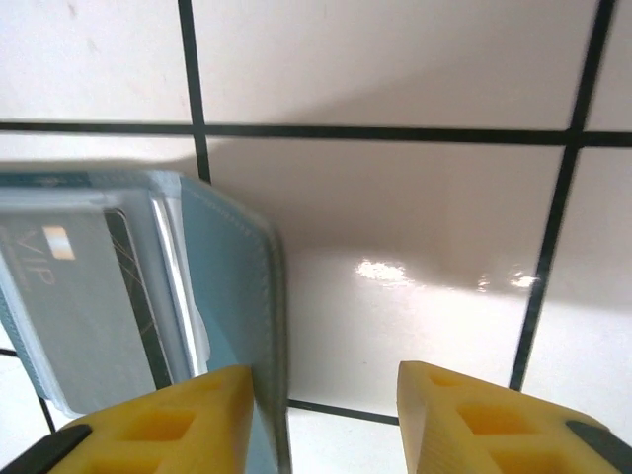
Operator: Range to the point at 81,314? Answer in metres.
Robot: 0.138 m.
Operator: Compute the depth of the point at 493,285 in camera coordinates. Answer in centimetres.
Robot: About 11.2 cm.
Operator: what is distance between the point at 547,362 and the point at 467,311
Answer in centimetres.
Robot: ~2.9 cm
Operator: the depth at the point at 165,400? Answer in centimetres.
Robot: It's 7.3 cm away.
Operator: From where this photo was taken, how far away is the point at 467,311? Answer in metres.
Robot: Around 0.117 m.
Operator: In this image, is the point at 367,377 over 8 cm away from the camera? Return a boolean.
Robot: True
